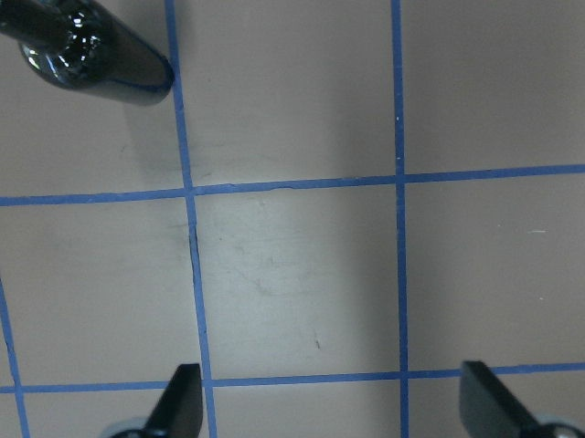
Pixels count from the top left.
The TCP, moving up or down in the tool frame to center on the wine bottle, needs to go 16.9 centimeters up.
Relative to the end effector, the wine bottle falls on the left.
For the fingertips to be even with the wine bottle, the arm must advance 16.4 centimeters.
